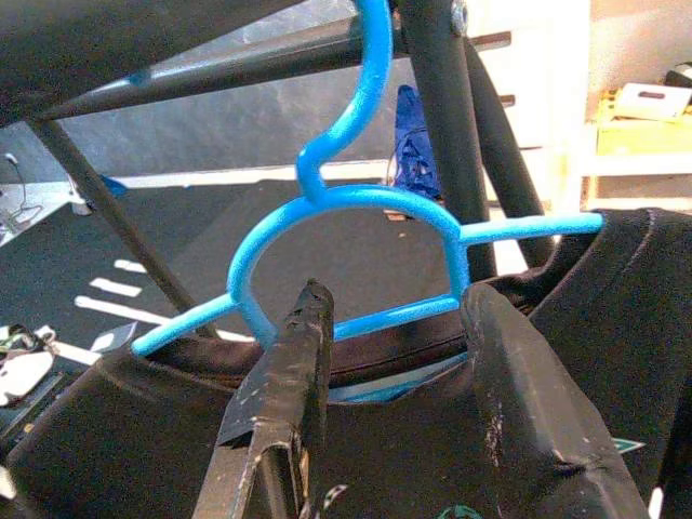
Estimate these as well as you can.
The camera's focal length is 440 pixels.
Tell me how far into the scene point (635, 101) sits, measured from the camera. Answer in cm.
98.9 cm
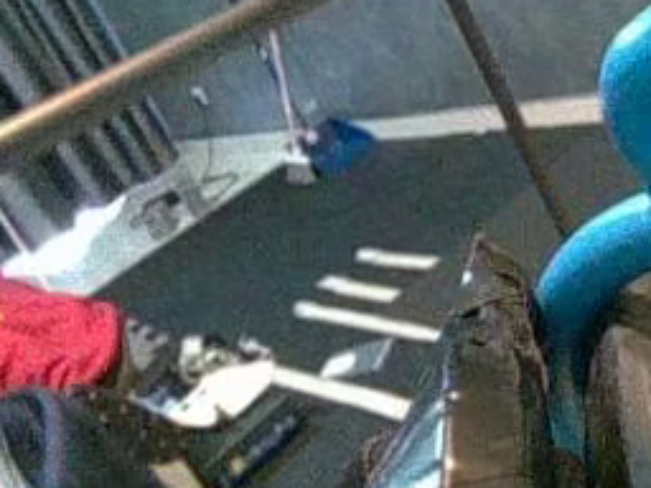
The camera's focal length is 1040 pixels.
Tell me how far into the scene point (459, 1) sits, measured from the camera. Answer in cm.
77.8 cm
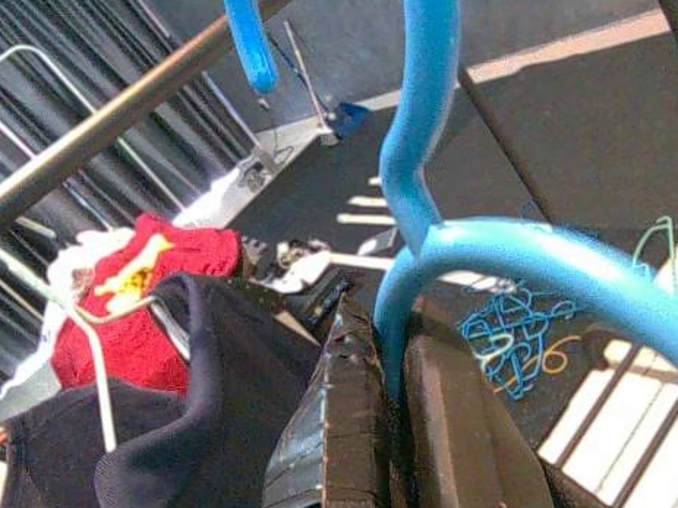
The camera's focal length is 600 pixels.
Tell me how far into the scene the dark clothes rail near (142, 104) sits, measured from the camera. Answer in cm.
36.0 cm
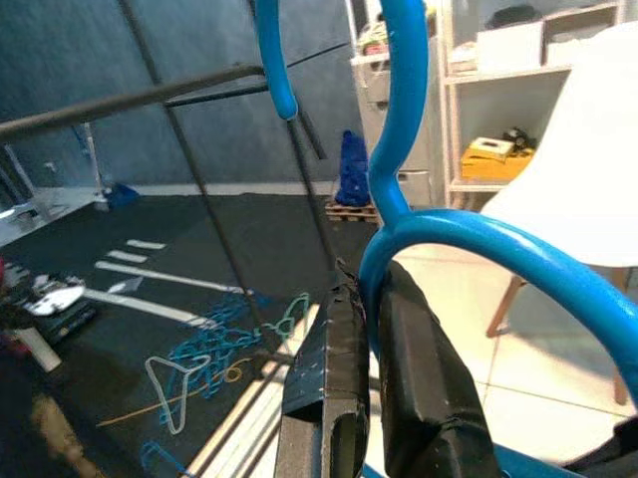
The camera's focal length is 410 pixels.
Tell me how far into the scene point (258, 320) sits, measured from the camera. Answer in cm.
101.1 cm
